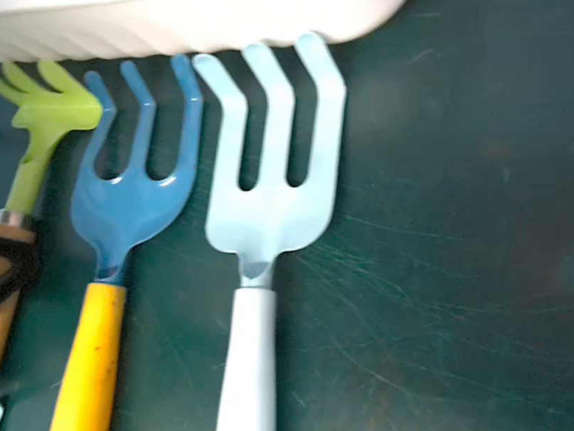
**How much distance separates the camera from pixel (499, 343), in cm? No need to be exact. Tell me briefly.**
From the lens, pixel (499, 343) is about 17 centimeters away.

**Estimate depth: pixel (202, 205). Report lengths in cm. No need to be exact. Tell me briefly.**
The z-distance from the camera to pixel (202, 205) is 25 centimeters.

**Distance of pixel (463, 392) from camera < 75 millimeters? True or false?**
false

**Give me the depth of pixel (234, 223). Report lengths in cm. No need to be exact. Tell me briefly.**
Measured from the camera, pixel (234, 223) is 23 centimeters away.

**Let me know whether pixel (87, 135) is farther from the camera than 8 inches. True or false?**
true

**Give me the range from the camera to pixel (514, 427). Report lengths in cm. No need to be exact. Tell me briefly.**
The z-distance from the camera to pixel (514, 427) is 16 centimeters.

